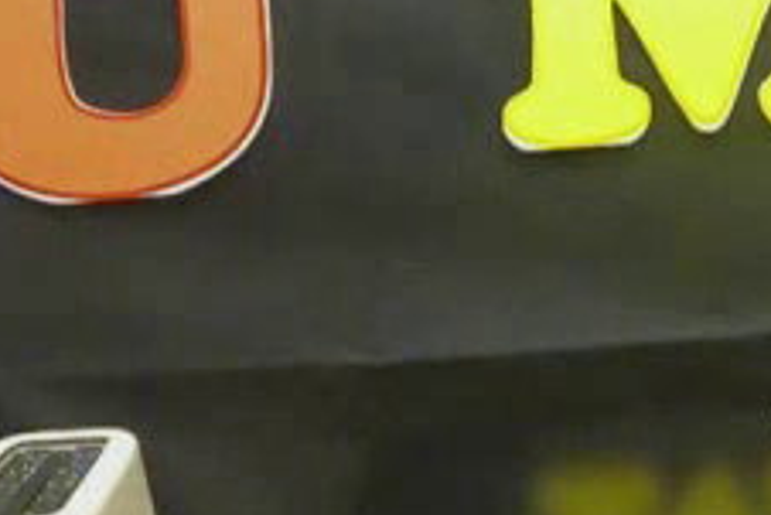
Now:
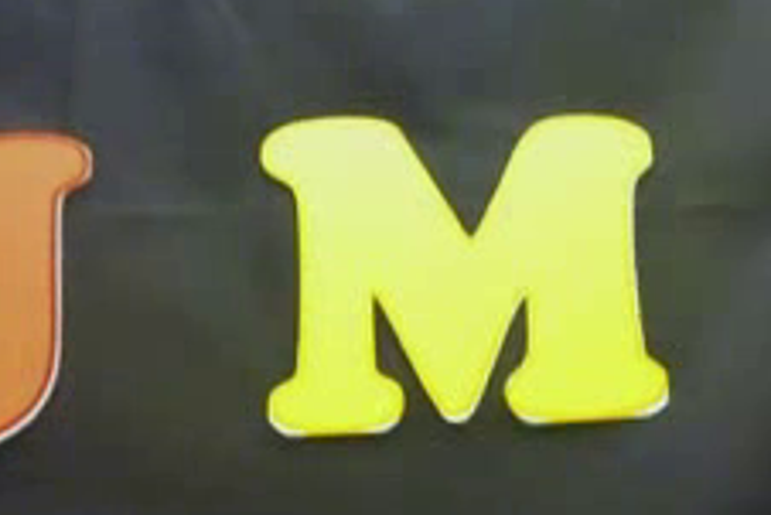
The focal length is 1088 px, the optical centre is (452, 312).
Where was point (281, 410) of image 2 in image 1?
[518, 123]
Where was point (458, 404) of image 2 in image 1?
[710, 112]
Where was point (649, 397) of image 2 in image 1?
out of view
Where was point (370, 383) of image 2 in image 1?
[613, 91]
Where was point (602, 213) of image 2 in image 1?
out of view
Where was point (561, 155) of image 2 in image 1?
out of view
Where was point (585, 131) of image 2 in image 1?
out of view
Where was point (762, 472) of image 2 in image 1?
out of view
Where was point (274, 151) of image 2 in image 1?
out of view
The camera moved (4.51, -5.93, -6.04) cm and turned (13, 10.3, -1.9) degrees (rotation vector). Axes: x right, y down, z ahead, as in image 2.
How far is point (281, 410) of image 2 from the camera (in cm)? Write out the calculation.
In image 1: (518, 123)
Lens distortion: too large to triangulate
Estimated depth ≈ 84.8 cm
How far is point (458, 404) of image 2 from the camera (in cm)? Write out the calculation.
In image 1: (710, 112)
Lens distortion: too large to triangulate
Estimated depth ≈ 87.6 cm
